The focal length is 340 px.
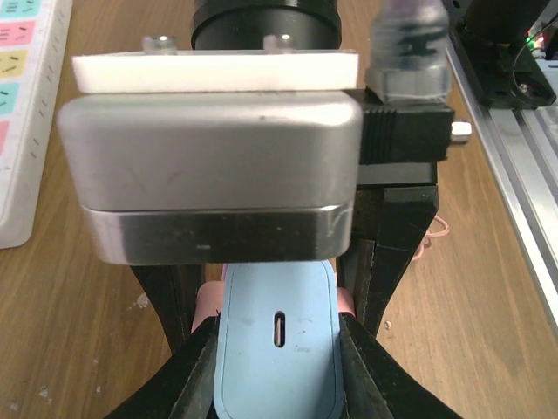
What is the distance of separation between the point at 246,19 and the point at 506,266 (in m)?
0.233

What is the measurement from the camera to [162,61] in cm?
4.6

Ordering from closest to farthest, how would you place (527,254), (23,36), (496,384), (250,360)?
(250,360), (496,384), (527,254), (23,36)

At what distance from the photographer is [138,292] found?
0.217 m

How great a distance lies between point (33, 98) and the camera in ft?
0.856

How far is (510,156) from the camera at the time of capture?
0.945 feet

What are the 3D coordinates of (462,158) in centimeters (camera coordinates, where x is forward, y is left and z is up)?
(28.4, -15.4, 4.6)

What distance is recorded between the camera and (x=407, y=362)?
202mm

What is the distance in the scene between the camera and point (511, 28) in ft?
1.048

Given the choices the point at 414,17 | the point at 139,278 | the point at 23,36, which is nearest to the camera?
the point at 414,17

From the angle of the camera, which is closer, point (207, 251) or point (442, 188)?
point (207, 251)

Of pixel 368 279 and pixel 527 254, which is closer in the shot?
pixel 368 279

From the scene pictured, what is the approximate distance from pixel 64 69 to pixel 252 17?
29.3 cm

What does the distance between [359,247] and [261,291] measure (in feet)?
0.176

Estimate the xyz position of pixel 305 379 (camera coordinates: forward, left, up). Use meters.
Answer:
(0.078, -0.006, -0.038)

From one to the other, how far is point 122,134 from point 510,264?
0.269m

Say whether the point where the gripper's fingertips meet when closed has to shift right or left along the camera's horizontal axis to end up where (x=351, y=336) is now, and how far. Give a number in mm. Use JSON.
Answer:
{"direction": "right", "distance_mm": 17}

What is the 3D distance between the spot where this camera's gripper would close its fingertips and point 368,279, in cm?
4.1

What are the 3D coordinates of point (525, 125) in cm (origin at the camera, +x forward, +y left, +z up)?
(30.8, -22.5, 8.0)

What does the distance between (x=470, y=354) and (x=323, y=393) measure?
6.81 inches

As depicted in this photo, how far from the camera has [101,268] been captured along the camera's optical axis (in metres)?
0.225

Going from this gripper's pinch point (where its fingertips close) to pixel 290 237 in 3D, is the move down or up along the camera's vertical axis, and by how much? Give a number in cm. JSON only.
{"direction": "up", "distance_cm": 3.0}

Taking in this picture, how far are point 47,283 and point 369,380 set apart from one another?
22.6cm

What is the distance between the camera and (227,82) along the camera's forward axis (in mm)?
47

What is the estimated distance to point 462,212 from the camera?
257 millimetres

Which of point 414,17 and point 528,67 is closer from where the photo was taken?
point 414,17

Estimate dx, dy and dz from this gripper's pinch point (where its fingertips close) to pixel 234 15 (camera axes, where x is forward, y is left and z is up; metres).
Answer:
(0.018, 0.015, 0.100)
